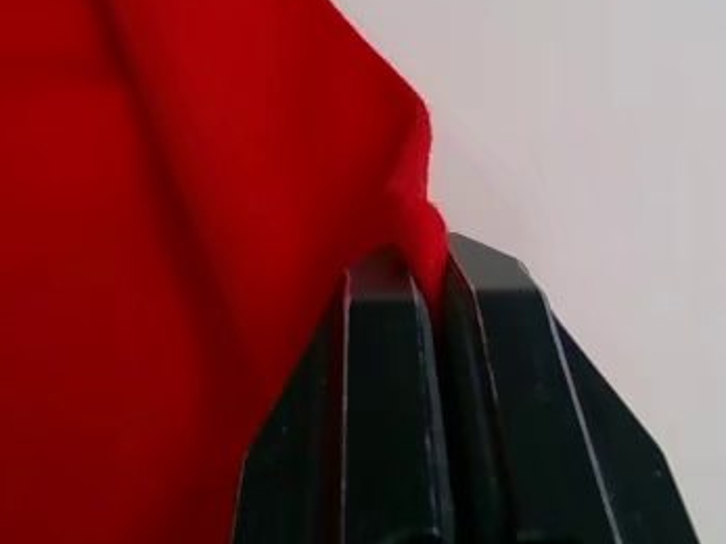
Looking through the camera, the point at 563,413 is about 6 centimetres away.
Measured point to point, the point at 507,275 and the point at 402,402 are 2 centimetres apart.
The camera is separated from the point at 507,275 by 7 centimetres.
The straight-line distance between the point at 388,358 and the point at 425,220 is 2 centimetres.
